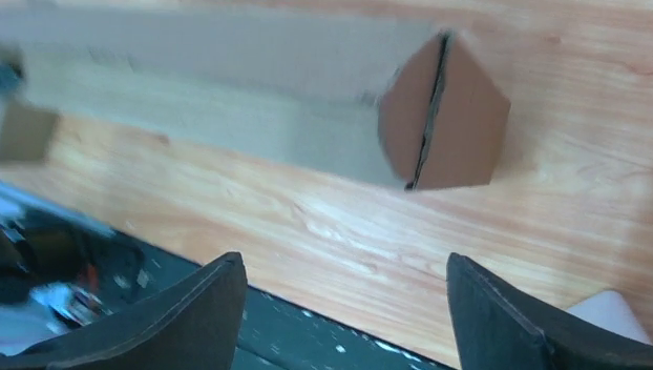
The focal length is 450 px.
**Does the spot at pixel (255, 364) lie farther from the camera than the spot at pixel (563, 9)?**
Yes

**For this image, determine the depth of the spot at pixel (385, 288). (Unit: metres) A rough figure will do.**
It's about 0.38m away.

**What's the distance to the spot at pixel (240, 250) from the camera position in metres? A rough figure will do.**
It's about 0.44m away.

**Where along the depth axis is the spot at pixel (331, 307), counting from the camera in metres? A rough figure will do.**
I'd say 0.40m.

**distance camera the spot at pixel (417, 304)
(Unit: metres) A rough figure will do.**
It's roughly 0.37m from the lens.

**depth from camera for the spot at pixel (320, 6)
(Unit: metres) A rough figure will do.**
The depth is 0.40m.

